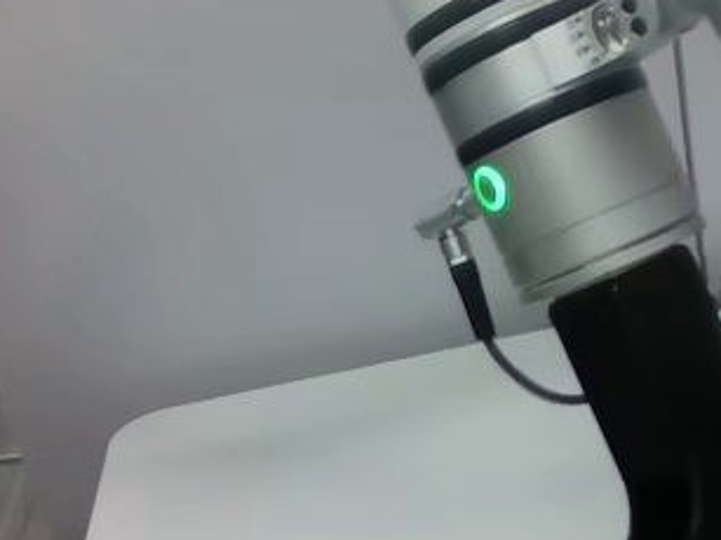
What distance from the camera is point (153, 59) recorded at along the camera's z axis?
2.374 ft

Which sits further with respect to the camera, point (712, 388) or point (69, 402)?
point (69, 402)

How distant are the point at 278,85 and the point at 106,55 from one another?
0.085m

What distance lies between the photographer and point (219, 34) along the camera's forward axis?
0.719 metres

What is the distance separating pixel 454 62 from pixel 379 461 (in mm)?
323

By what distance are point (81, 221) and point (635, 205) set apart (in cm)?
44.7

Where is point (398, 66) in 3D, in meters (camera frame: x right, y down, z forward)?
(0.019, -0.104, 0.729)

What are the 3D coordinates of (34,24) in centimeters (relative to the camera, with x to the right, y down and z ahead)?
(-15.9, -12.0, 71.7)

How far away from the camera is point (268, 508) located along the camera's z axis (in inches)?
25.34

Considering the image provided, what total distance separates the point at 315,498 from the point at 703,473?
292mm

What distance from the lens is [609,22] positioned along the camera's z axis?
0.366 m

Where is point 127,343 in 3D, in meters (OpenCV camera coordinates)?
(-0.126, 0.041, 0.788)

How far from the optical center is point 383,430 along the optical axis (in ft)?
2.252

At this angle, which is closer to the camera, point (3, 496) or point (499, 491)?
point (499, 491)

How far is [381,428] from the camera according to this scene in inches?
27.15

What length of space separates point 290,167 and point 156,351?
0.426 ft

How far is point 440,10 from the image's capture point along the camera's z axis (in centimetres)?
37.1

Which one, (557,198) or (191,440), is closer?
(557,198)

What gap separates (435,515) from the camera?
0.609m

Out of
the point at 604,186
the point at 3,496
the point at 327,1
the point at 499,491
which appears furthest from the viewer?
the point at 3,496

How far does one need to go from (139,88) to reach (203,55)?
0.037 meters

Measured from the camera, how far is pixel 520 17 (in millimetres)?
364

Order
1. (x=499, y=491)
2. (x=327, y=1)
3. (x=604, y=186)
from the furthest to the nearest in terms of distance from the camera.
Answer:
(x=327, y=1) > (x=499, y=491) > (x=604, y=186)
